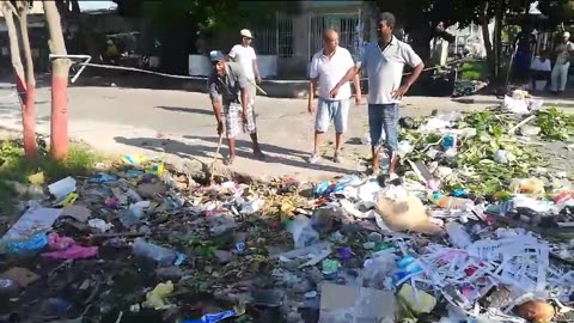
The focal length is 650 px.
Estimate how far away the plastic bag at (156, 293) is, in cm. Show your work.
Opposite edges: (143, 305), (171, 281)
Physical size ≈ 23.8 cm
Size in the image = √((171 - 143)² + (305 - 281)²) = 37 px
Distance = focal length · physical size / size in the image = 650 · 23.8 / 37 = 418.1 cm
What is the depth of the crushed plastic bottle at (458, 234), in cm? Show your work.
Opposite edges: (448, 221), (465, 247)
Physical size ≈ 23.7 cm
Size in the image = √((465 - 448)² + (247 - 221)²) = 31 px
Distance = focal length · physical size / size in the image = 650 · 23.7 / 31 = 496.9 cm
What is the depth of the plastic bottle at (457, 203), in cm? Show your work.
Opposite edges: (436, 201), (474, 204)
Physical size ≈ 33.8 cm
Size in the image = √((474 - 436)² + (204 - 201)²) = 38 px
Distance = focal length · physical size / size in the image = 650 · 33.8 / 38 = 578.2 cm
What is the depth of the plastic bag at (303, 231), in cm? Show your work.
Opposite edges: (296, 215), (308, 245)
Physical size ≈ 25.2 cm
Size in the image = √((308 - 296)² + (245 - 215)²) = 32 px
Distance = focal length · physical size / size in the image = 650 · 25.2 / 32 = 511.9 cm
